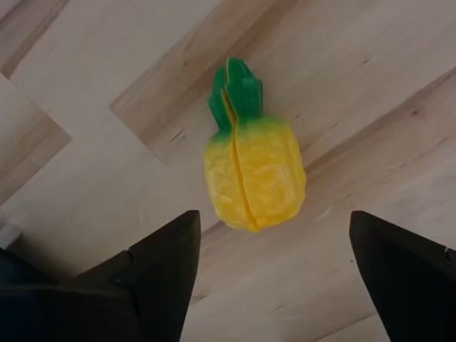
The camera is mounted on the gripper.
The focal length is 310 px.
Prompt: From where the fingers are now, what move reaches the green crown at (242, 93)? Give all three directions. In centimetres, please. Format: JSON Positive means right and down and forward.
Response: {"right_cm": -1.3, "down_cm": -4.2, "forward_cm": 4.1}

